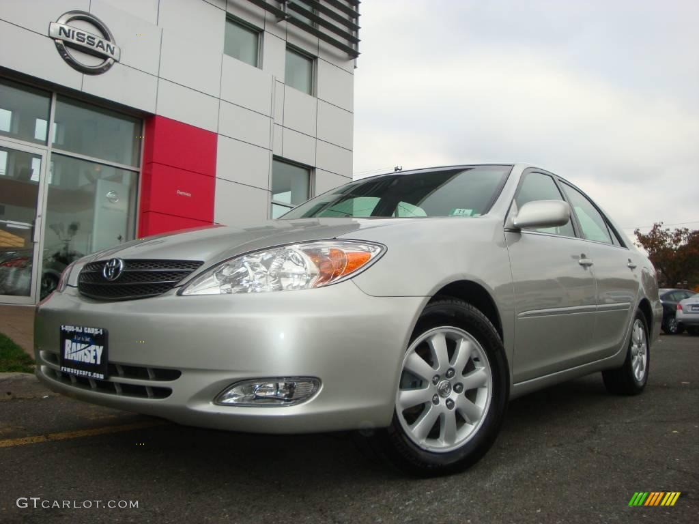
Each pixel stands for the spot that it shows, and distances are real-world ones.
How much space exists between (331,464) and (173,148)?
889 cm

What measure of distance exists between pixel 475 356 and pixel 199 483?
1.18 metres

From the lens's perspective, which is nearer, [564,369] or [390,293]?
[390,293]

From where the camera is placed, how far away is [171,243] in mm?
2410

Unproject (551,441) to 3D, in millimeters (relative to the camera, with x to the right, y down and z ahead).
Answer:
(983, 870, 2863)

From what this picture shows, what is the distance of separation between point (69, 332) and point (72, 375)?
6.6 inches

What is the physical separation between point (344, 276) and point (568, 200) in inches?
91.8

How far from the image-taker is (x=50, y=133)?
9.06m

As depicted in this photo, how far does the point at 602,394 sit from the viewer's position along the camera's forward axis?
4328 millimetres

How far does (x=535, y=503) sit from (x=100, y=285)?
180 centimetres

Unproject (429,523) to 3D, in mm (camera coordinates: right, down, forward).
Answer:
(248, 810, 1823)

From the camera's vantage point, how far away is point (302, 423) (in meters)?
1.90

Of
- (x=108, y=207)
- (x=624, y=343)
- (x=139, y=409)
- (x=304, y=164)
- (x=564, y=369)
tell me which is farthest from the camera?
(x=304, y=164)

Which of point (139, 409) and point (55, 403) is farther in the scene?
point (55, 403)

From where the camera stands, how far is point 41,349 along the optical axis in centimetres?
251

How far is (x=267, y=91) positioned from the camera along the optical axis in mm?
12070

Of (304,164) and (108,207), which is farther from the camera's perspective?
(304,164)

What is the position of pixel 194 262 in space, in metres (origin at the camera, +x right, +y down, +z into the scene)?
(-0.56, 0.00, 2.14)

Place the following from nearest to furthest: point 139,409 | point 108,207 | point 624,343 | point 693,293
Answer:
point 139,409
point 624,343
point 108,207
point 693,293

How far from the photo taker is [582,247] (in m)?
3.48

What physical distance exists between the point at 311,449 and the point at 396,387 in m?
0.79

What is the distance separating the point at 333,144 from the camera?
1349 centimetres

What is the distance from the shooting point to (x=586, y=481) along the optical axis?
2.23 m
